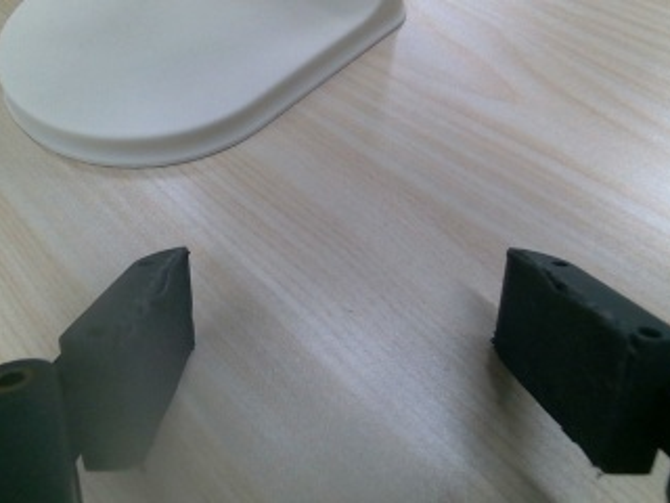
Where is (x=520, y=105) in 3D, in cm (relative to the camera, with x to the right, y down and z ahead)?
(6.1, -4.9, 15.6)

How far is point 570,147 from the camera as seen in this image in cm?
14.7

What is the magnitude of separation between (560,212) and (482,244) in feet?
0.088

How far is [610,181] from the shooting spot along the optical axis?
141mm

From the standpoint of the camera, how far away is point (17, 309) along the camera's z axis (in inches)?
4.10

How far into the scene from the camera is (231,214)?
0.405 ft

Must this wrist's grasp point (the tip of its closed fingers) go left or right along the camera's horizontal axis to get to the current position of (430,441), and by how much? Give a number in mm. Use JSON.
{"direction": "right", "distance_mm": 19}

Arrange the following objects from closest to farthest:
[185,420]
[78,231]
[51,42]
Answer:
[185,420]
[78,231]
[51,42]

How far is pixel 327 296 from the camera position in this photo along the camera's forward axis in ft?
0.371

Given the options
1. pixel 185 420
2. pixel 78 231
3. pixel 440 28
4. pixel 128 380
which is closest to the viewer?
pixel 128 380

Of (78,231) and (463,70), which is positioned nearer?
(78,231)

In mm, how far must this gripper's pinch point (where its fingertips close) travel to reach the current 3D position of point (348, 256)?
10

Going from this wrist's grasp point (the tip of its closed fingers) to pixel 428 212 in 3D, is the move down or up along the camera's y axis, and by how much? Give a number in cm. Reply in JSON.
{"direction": "up", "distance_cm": 1.9}

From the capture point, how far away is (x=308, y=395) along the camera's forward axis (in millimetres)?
100

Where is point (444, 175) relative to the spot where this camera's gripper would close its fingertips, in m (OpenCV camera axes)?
(0.031, -0.031, 0.025)

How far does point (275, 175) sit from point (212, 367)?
5.8 centimetres

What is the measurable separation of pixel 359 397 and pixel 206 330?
3.9 cm

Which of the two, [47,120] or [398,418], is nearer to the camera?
[398,418]

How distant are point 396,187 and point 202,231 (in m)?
0.057

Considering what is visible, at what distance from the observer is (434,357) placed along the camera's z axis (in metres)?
0.107

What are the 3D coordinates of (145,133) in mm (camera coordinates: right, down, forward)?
(-54, -34, 127)

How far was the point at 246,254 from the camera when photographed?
0.117 meters

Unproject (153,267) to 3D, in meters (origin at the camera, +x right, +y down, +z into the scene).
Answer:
(-0.032, 0.003, 0.077)

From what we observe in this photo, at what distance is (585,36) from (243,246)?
15.4 centimetres

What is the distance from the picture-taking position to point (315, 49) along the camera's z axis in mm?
148

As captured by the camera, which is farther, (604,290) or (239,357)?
(239,357)

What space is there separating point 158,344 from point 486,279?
83mm
